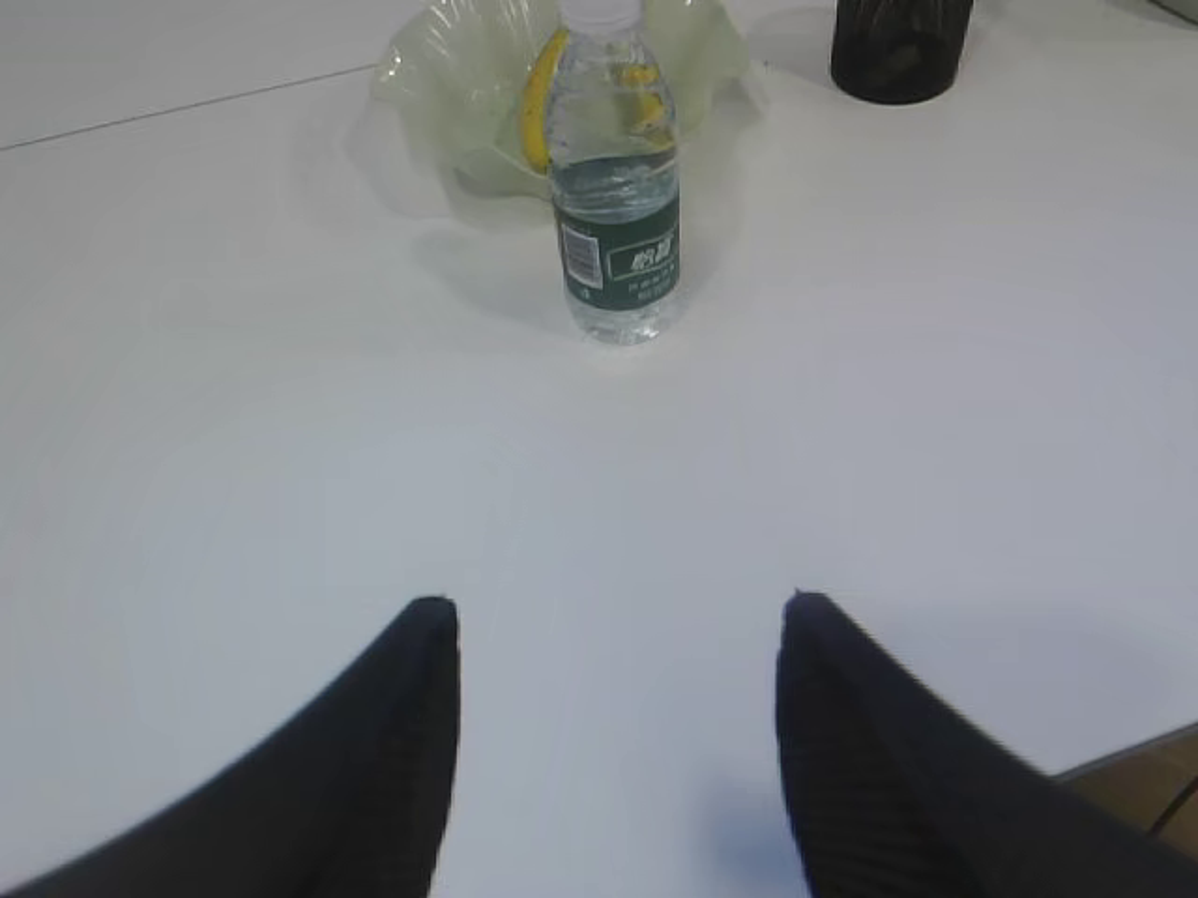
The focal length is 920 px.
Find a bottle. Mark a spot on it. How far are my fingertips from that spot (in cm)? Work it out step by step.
Where the fingertips would meet: pixel (618, 662), depth ≈ 12.0 cm
Bottle: pixel (609, 116), depth ≈ 37.8 cm
Forward = object depth - fingertip depth = 37.8 - 12.0 = 25.8 cm
Right of the fingertips ≈ 0.1 cm
Down from the fingertips ≈ -15.6 cm
Straight-line distance = √(forward² + right² + down²) = √(25.8² + 0.1² + (-15.6)²) = 30.1 cm
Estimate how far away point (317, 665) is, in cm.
37.0
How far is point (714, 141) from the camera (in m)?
0.571
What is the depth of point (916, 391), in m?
0.433
